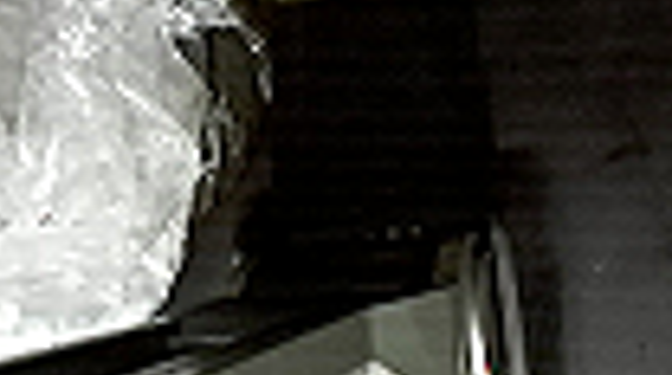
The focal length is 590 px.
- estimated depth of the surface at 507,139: 41.1 centimeters
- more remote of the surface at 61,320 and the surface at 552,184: the surface at 552,184
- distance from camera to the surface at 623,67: 38.2 centimeters
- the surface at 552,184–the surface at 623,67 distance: 9.3 centimeters
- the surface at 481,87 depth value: 42.3 centimeters
